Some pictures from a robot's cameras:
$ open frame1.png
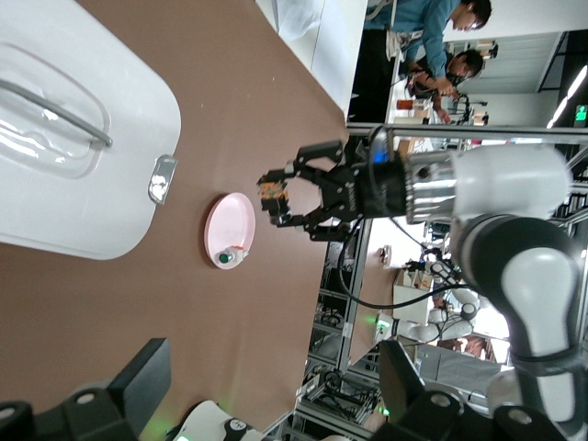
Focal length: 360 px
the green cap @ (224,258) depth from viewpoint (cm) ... 83.1
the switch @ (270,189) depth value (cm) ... 55.7
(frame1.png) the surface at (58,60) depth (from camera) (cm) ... 33.6
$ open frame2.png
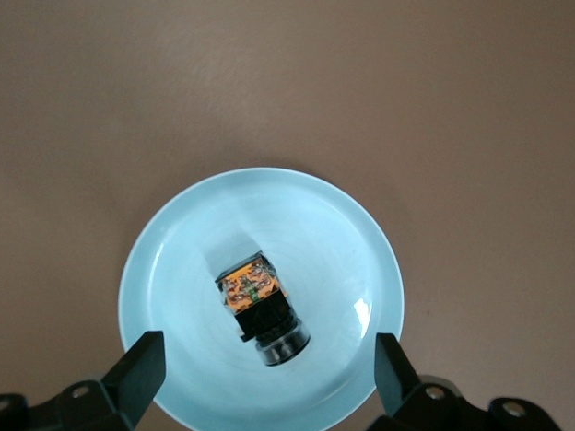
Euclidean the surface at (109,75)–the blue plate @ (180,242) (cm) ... 12.0
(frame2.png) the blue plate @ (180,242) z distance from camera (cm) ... 23.9
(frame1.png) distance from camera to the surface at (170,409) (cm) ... 76.9
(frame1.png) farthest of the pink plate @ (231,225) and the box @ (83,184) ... pink plate
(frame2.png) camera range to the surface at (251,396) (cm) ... 24.8
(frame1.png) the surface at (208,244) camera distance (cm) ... 78.2
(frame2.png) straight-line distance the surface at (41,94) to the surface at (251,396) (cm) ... 24.7
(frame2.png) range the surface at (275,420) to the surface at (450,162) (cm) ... 22.0
